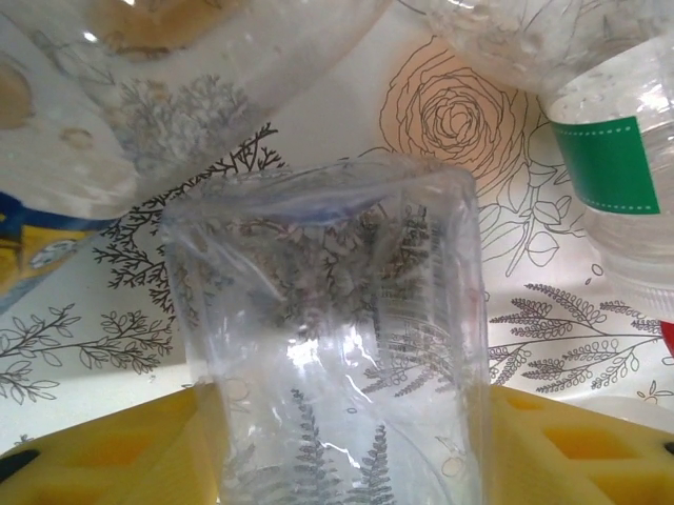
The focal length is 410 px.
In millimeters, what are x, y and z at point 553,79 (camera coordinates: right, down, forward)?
(51, -42, 97)

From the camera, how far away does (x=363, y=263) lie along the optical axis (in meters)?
0.102

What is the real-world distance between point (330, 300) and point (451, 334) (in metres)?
0.035

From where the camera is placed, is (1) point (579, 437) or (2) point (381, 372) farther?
(2) point (381, 372)

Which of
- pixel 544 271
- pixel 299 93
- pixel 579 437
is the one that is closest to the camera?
pixel 579 437

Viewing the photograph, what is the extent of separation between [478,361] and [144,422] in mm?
85

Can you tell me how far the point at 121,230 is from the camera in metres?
0.095

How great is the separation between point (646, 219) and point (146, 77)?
10.3 centimetres

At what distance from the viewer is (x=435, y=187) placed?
0.322ft

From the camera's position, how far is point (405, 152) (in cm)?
9.8

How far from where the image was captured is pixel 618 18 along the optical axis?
96 millimetres

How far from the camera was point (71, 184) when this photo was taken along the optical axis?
9.1cm

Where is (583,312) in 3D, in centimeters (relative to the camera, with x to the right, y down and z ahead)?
(7.0, 1.7, 11.8)

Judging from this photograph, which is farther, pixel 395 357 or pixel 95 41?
pixel 395 357

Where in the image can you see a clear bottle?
[337,317]

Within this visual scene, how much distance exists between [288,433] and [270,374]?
20 mm

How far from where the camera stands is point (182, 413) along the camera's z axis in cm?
7.6

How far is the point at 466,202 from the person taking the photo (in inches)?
3.96
